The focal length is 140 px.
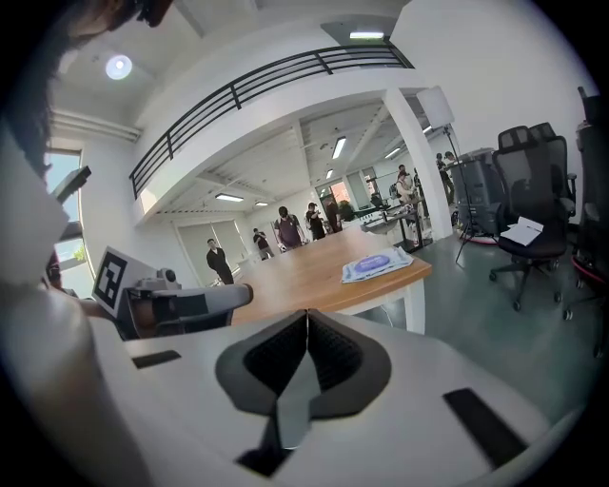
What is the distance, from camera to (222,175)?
283.9 cm

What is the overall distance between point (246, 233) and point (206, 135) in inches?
147.33

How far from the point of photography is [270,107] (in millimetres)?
1512

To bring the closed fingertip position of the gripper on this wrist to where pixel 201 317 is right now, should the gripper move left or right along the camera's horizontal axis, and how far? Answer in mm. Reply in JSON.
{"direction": "left", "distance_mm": 94}

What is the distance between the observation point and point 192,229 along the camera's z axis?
3.875 m

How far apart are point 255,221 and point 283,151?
2.891m

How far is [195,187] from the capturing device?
8.925 feet

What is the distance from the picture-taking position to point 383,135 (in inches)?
139.28

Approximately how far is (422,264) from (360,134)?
4.412m

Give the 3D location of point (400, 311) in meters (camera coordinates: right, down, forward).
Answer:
(0.806, 0.615, 1.023)

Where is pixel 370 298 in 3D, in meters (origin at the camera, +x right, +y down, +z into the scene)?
(0.179, 0.162, 0.361)

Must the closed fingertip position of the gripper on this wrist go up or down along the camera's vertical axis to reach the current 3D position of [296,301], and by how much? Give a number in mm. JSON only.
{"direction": "down", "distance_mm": 157}

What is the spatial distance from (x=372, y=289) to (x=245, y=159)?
10.788ft

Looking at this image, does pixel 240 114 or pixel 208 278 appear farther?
pixel 208 278

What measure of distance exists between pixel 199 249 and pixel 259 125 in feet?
13.345

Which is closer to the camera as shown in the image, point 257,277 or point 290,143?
point 257,277

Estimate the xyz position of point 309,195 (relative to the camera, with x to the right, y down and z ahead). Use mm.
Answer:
(132, -1529, 4819)

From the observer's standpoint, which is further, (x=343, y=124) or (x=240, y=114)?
(x=343, y=124)

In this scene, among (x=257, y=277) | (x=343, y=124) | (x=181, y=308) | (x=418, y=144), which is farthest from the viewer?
(x=343, y=124)

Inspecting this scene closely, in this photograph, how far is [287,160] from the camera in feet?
11.466

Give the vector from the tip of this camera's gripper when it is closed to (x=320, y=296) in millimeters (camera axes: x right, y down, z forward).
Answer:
(53, 128, 333)

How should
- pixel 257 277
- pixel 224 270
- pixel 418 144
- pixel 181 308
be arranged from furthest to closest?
pixel 224 270, pixel 418 144, pixel 257 277, pixel 181 308

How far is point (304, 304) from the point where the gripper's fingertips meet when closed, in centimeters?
35.2

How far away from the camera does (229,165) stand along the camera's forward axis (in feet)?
8.521

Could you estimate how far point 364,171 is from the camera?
4.575 m

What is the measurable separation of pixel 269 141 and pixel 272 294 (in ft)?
9.342

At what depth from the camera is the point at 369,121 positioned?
2.681m
